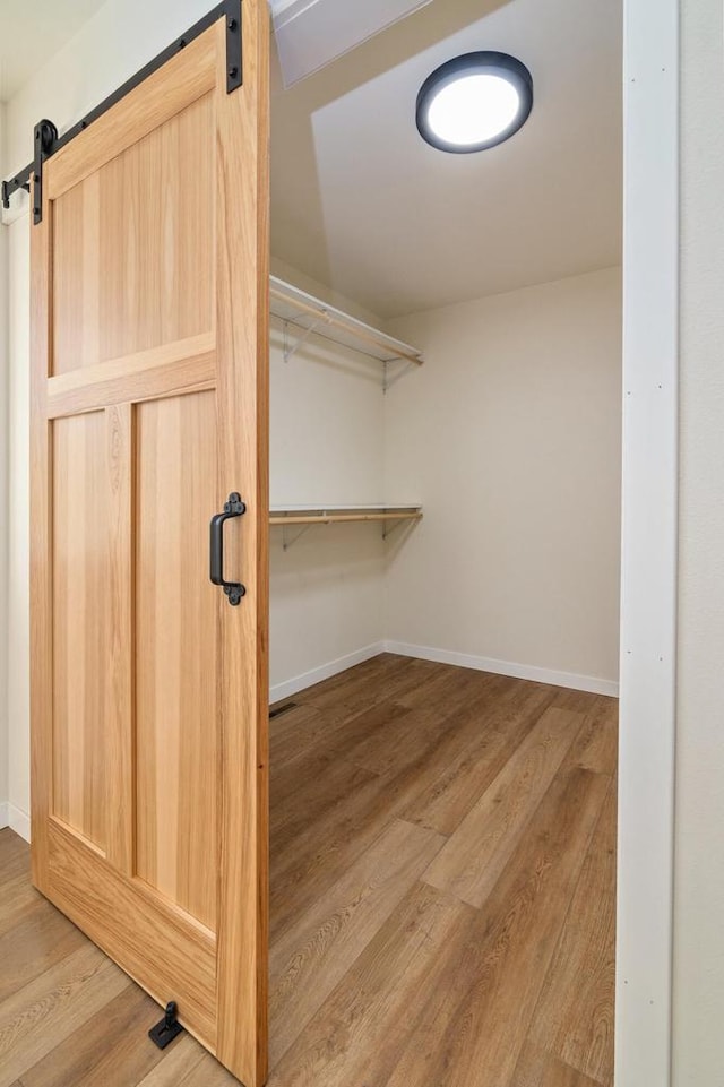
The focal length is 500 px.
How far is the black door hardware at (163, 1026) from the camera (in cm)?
111.7
